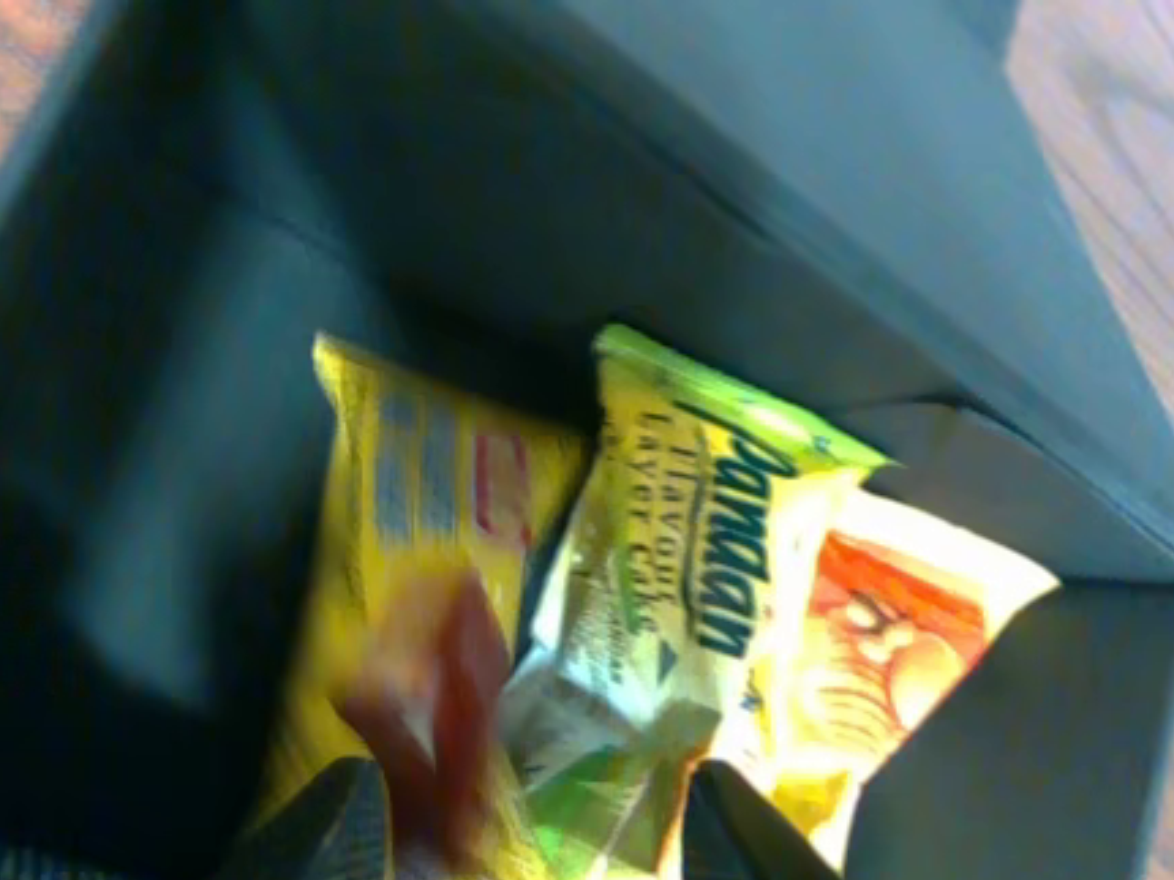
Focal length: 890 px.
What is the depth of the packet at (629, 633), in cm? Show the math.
True size ~ 7.9 cm
Edge pixels: (536, 829), (747, 386)
Size in the image = sqrt((747 - 536)**2 + (829 - 386)**2) = 491 px
Depth = focal length * true size / size in the image = 890 * 7.9 / 491 = 14.3 cm
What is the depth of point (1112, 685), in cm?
16.4
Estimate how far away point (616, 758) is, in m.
0.139
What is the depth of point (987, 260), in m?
0.149
